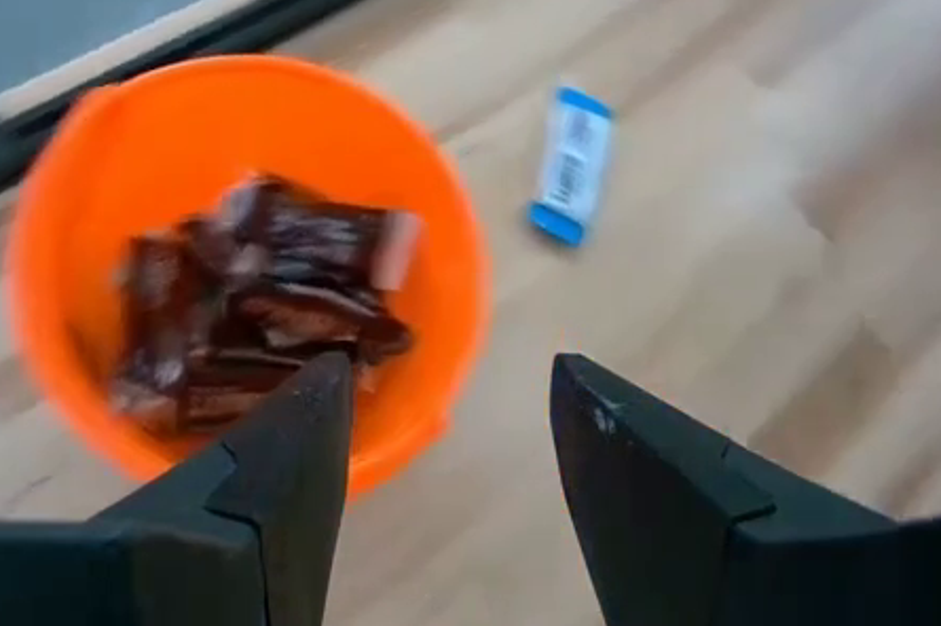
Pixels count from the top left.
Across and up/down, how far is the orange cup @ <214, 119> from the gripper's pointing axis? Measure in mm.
left 78 / up 21

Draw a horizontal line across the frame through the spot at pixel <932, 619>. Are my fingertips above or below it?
above

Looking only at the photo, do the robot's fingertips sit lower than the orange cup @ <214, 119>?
yes

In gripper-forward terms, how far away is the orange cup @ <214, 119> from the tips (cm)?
16.1

